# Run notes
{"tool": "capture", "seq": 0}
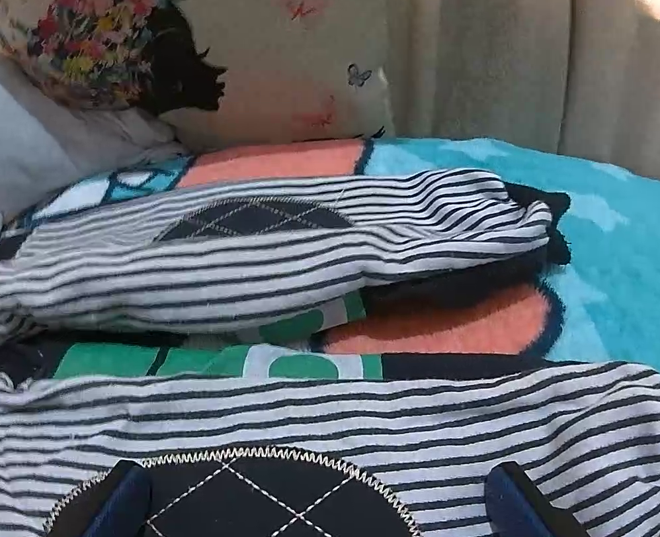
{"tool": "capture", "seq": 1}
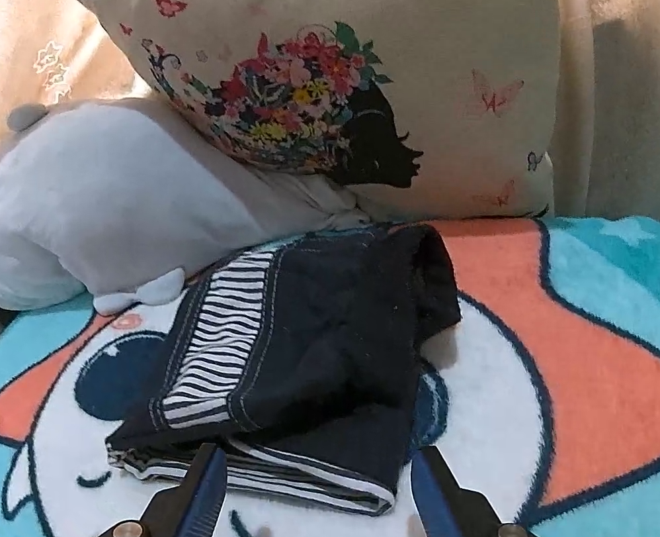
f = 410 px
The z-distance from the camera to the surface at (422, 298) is 20 cm.
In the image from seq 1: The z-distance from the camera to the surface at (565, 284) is 25 cm.
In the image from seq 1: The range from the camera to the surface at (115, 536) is 6 cm.
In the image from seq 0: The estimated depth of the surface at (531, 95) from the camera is 31 cm.
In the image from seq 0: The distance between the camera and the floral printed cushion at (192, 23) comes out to 21 cm.
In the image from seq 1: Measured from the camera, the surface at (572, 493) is 13 cm away.
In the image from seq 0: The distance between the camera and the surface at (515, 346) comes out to 15 cm.
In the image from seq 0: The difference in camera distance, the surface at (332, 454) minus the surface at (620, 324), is -5 cm.
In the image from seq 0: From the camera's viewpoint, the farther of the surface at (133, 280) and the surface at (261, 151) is the surface at (261, 151).
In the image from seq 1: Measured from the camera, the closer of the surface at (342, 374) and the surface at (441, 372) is the surface at (342, 374).
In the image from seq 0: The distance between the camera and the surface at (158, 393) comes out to 12 cm.
